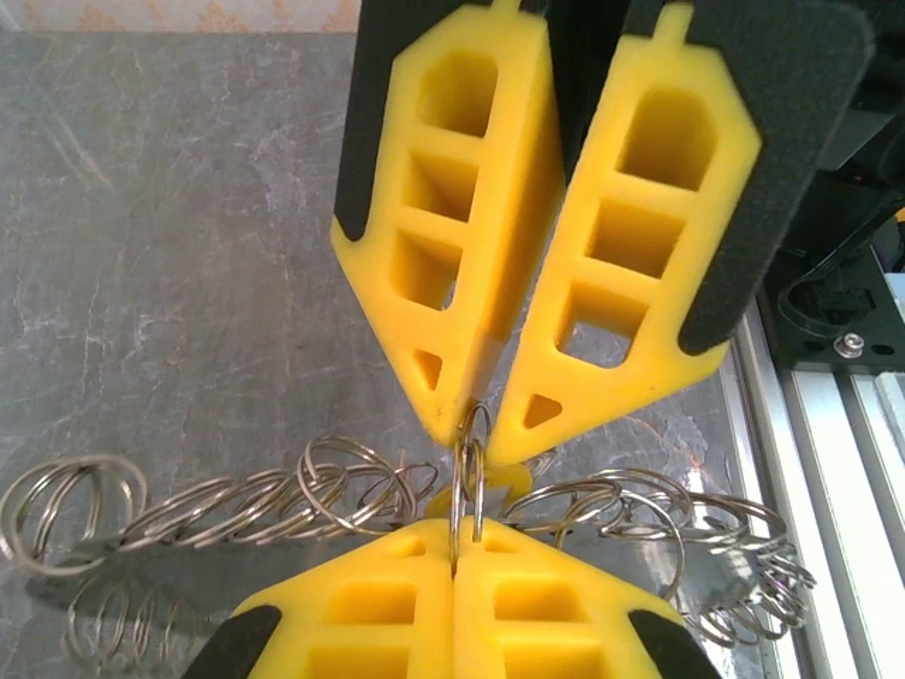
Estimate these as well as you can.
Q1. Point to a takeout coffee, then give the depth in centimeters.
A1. not in view

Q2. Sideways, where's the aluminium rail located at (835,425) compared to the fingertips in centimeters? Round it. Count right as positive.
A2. +19

